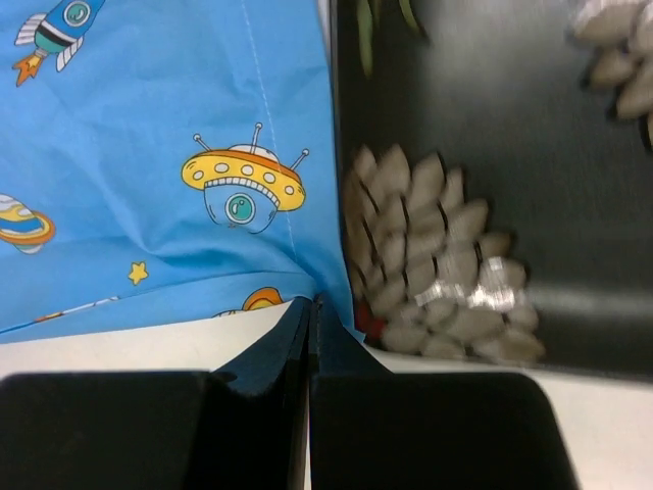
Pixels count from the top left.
depth from camera for the point at column 44, row 39
176 mm
what is distance of the point at column 624, row 98 to the camera
133 mm
Estimate the distance between the camera and the point at column 134, row 249.
190 mm
From this vantage point, how far off is the point at column 609, row 31?
131 mm
Depth ordering question: the point at column 620, row 210 in front of the point at column 283, row 355 relative to the camera? True or false?
false
Depth estimate for the point at column 285, row 370, please.
79 mm
what is distance between the point at column 609, row 31 and the point at column 285, row 370
149 mm
